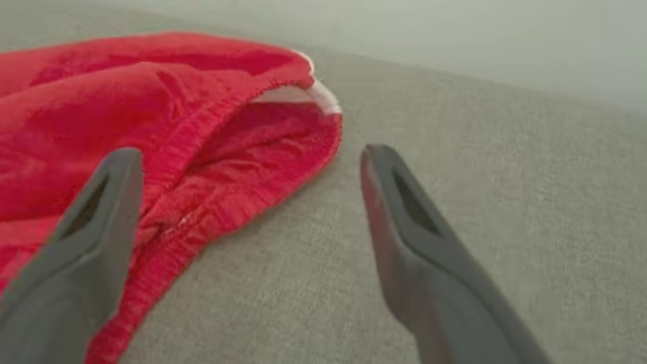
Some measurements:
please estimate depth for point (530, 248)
About 0.244 m.

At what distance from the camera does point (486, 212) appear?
About 0.260 m.

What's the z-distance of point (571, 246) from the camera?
About 0.247 m.

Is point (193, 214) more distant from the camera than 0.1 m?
Yes.

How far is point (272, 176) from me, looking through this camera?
About 0.260 m.

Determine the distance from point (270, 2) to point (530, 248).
About 0.351 m.

